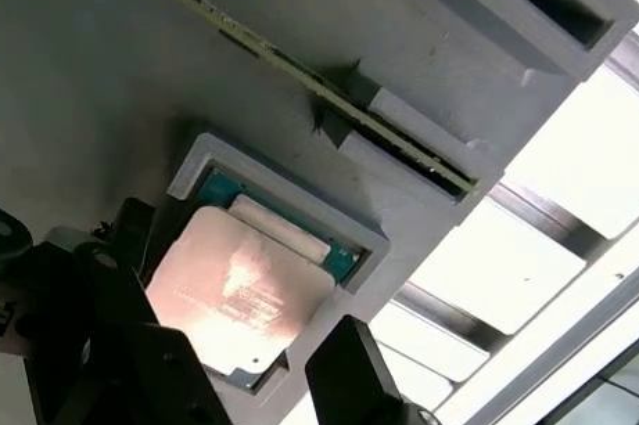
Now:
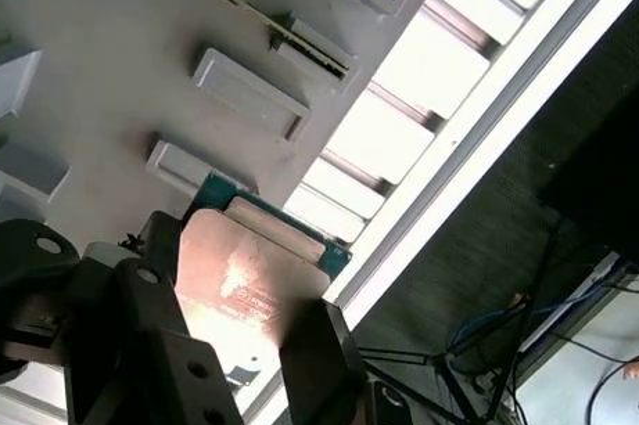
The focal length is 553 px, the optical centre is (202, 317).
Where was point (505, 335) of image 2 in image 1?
hidden
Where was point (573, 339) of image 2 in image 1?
[610, 380]
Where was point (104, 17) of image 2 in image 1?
[6, 68]
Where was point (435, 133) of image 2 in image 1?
[587, 261]
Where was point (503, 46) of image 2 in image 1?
out of view
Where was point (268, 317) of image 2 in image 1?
moved
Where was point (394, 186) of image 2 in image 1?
[505, 336]
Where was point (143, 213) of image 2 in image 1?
hidden
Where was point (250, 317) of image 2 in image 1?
moved
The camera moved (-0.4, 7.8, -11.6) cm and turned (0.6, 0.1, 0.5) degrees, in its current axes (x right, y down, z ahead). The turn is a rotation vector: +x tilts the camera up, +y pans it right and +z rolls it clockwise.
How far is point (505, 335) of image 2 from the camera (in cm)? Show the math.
Match in image 1: hidden, so can't triangulate
Depth ≈ 126.7 cm
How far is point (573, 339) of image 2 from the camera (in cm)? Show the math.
Match in image 1: (610, 380)
Lens distortion: too large to triangulate
Depth ≈ 117.9 cm
